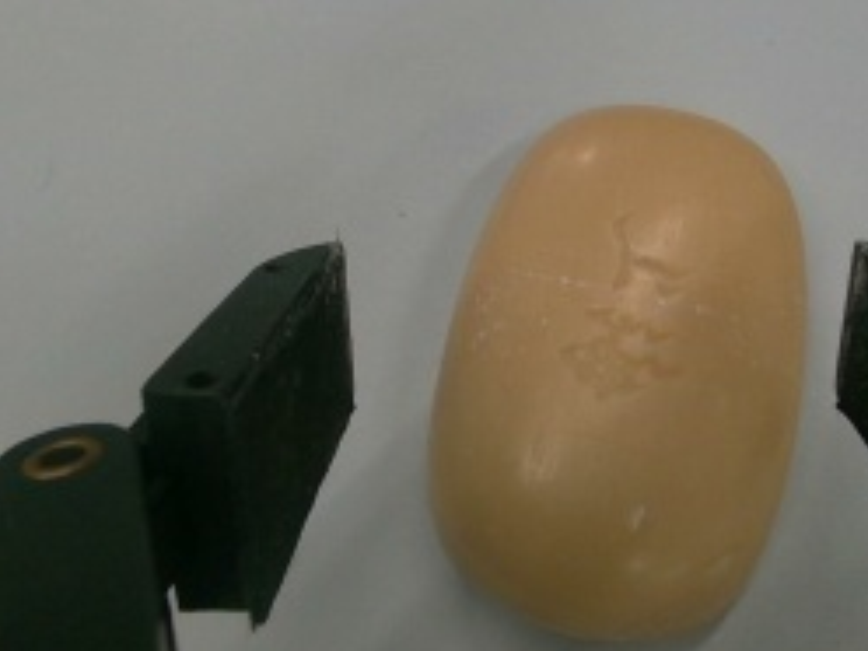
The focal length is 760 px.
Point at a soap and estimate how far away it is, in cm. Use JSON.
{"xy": [621, 379], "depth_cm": 11.4}
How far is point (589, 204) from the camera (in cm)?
12.8
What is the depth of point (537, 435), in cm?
11.3
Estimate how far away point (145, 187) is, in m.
0.165
